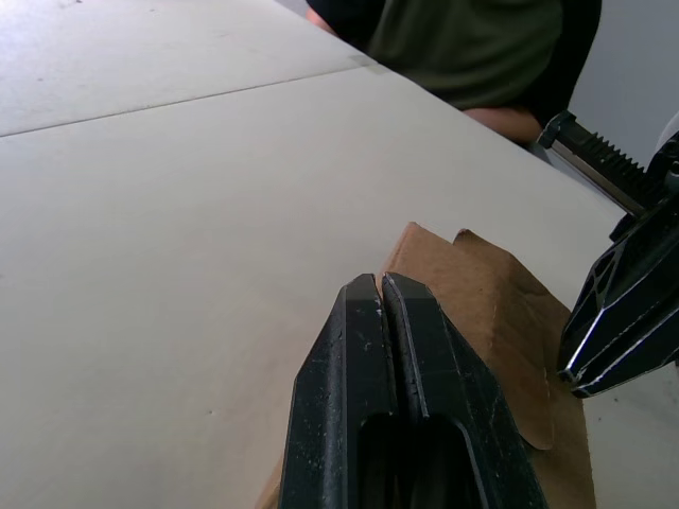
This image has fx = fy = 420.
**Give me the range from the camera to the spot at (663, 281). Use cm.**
10.2 centimeters

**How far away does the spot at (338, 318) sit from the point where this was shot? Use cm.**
7.4 centimeters

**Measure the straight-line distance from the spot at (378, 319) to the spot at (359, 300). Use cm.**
0.7 centimeters

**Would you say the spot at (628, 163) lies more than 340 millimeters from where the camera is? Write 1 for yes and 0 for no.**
0

